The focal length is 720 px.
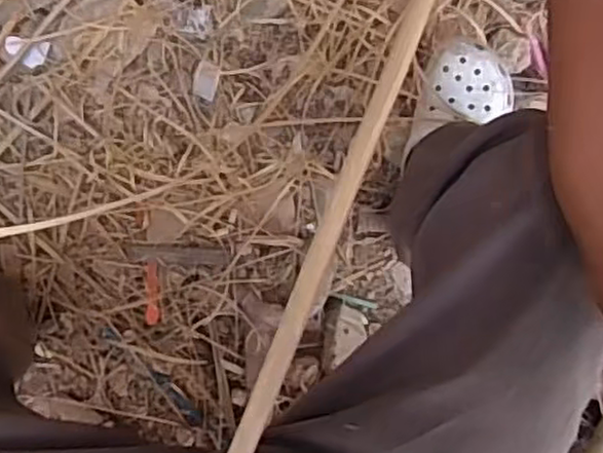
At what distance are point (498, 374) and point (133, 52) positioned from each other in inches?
23.75

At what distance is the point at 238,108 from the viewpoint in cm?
88.3

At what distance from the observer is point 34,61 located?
84.2cm

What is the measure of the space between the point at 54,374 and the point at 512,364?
560 millimetres

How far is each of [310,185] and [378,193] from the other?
0.089 meters

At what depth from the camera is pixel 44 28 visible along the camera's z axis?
2.764ft

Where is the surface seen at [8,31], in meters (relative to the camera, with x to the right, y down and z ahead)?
(-0.346, -0.231, 0.831)

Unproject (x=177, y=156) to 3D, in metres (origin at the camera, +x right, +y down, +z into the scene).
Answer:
(-0.150, -0.085, 0.854)

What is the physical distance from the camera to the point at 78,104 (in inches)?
33.29

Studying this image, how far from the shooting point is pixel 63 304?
0.822 metres

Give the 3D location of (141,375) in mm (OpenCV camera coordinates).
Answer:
(-186, 171, 828)

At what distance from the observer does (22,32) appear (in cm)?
83.6

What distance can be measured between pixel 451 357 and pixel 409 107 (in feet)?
1.426

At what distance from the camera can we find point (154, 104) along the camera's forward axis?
0.869 meters

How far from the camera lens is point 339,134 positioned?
876 mm

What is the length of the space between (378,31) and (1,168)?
0.475m

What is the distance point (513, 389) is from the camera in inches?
18.03
